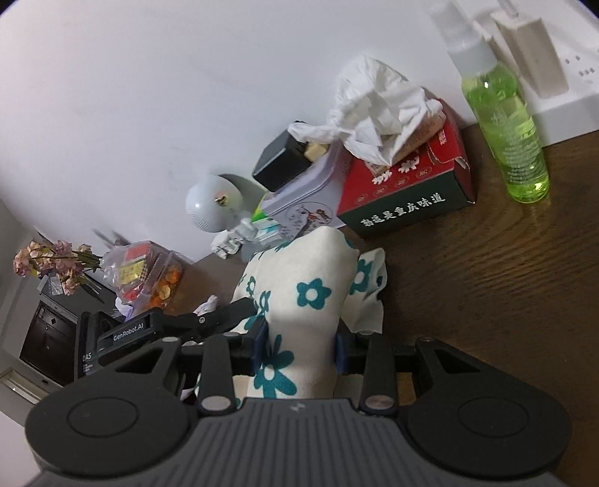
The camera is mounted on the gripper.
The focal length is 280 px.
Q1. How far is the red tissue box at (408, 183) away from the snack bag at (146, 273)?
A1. Somewhere around 72.9 cm.

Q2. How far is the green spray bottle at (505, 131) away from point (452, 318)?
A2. Somewhere around 10.7 cm.

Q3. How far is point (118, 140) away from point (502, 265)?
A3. Somewhere around 53.5 cm.

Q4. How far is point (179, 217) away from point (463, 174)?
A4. Somewhere around 53.2 cm.

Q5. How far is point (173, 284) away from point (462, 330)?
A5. Somewhere around 75.5 cm.

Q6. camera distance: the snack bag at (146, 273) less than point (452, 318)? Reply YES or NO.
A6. NO

